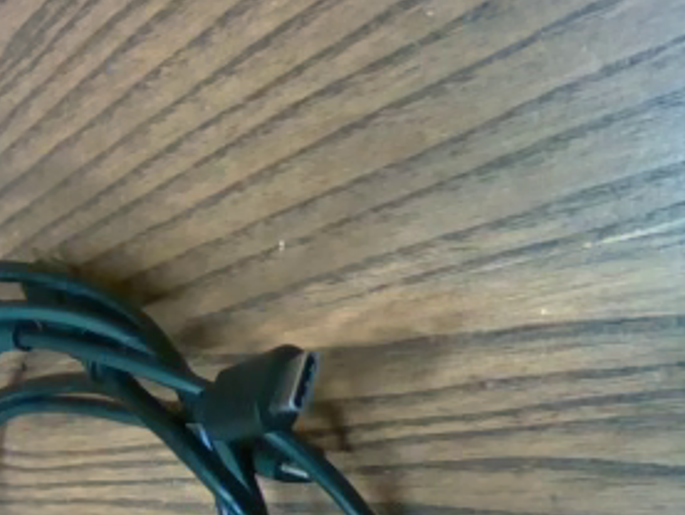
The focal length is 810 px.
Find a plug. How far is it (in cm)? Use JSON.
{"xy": [253, 399], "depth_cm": 13.2}
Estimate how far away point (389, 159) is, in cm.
13.6
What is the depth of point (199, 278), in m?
0.168
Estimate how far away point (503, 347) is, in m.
0.130
